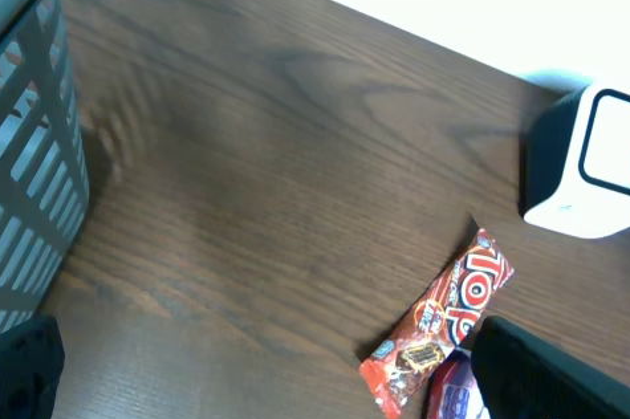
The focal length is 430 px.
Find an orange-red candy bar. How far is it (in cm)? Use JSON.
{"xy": [442, 317], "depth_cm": 34.7}
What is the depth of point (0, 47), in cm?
10.6
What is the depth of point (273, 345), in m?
0.33
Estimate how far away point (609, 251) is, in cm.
43.4
